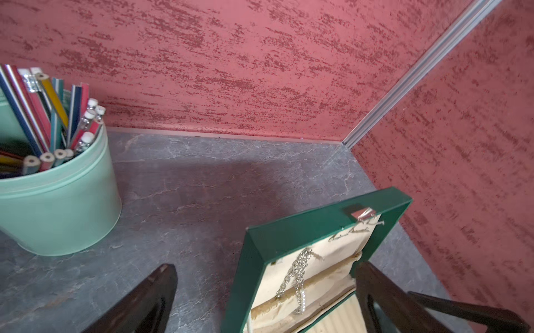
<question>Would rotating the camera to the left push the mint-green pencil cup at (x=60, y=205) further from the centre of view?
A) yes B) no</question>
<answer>B</answer>
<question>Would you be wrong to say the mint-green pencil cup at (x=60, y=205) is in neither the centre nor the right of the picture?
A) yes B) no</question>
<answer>B</answer>
